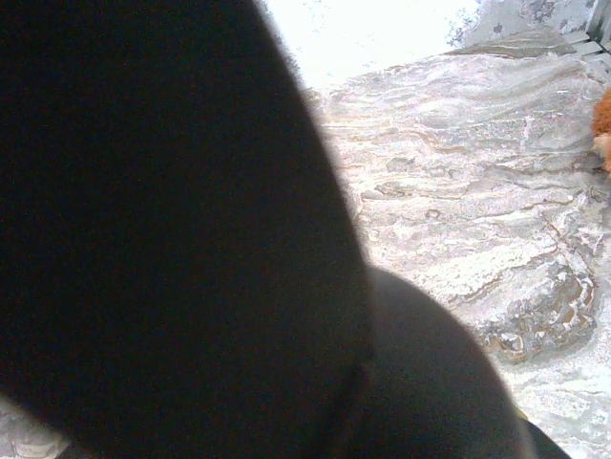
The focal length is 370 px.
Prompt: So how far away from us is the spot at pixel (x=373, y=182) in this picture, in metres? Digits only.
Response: 0.412

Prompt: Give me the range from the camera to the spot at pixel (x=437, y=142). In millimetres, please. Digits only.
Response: 422

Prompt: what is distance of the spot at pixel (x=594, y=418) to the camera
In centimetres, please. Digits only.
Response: 24.8

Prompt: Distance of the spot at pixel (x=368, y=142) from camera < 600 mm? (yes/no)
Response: Yes

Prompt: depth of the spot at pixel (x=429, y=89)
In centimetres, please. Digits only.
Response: 47.8

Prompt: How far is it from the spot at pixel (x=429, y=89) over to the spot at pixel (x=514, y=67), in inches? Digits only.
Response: 4.2

